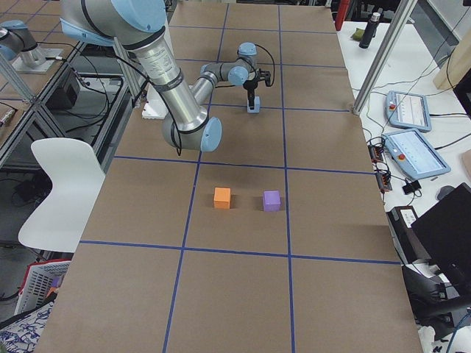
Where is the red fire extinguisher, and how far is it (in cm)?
(342, 11), 199.3 cm
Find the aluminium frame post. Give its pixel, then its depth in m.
(403, 13), 1.020 m
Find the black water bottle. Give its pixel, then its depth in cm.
(370, 31), 190.8 cm
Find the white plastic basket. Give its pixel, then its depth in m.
(36, 283), 1.610 m
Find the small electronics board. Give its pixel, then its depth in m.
(382, 171), 1.298 m
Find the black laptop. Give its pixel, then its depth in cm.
(444, 231), 86.6 cm
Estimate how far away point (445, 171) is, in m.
1.323
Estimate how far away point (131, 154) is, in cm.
127.4
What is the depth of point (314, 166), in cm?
123.9
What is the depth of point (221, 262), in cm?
98.6
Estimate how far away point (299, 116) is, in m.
1.426
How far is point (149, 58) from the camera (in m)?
0.676
